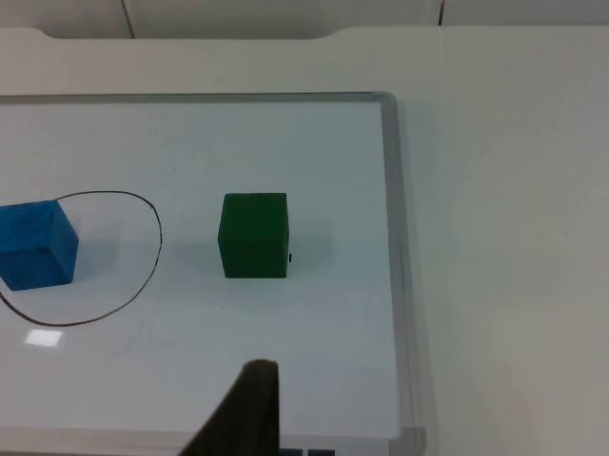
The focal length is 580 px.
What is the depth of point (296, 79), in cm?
64.1
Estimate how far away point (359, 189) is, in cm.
52.0
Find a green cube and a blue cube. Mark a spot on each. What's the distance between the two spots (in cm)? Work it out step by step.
Green cube: pixel (254, 236), depth ≈ 42.2 cm
Blue cube: pixel (37, 243), depth ≈ 43.0 cm
Gap across the image ≈ 16.0 cm
Depth gap = 43.0 - 42.2 = 0.8 cm
Straight-line distance = √(gap across the image² + depth gap²) = √(16.0² + 0.8²) = 16.0 cm
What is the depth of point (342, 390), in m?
0.395
